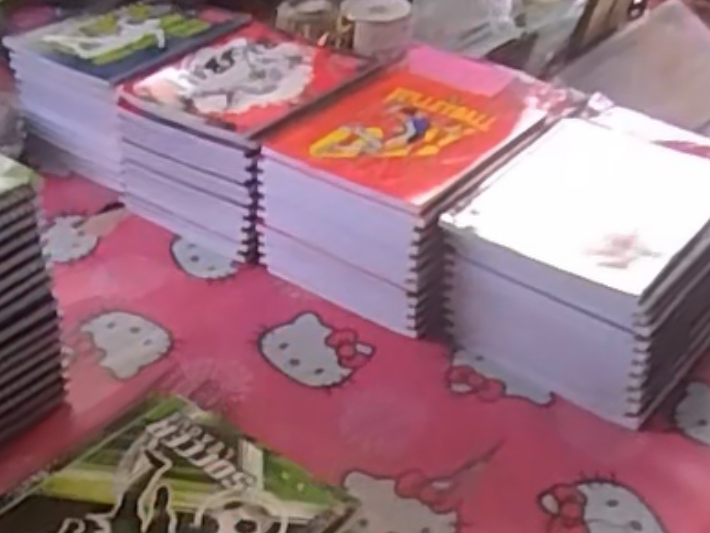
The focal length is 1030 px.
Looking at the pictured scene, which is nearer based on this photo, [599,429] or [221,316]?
[599,429]

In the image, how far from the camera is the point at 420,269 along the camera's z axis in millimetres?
772

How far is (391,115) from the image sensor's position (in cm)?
85.5

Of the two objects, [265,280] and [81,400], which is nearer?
[81,400]

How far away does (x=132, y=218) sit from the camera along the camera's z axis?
91.0 centimetres

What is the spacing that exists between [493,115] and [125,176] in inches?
12.93

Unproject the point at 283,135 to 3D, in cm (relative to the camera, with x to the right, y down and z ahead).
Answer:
(-5.7, -10.4, 81.7)

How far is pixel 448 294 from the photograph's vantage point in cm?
77.5

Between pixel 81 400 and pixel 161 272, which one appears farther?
pixel 161 272

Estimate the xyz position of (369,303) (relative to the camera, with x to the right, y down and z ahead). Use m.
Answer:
(0.011, 0.029, 0.812)

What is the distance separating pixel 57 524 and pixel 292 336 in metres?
0.262

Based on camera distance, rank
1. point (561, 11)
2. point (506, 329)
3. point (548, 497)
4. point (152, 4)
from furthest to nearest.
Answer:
1. point (561, 11)
2. point (152, 4)
3. point (506, 329)
4. point (548, 497)

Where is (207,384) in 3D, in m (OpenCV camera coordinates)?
(-0.104, 0.083, 0.718)

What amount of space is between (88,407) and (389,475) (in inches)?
8.62

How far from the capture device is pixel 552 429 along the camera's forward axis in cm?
73.3

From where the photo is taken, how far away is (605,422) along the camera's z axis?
742mm

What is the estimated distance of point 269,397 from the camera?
2.423 ft

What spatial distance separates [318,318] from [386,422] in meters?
0.121

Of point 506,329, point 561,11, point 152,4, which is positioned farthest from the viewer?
point 561,11

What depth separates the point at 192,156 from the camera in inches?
33.57

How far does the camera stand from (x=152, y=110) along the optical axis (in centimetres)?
85.9

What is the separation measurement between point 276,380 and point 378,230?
13.5 cm
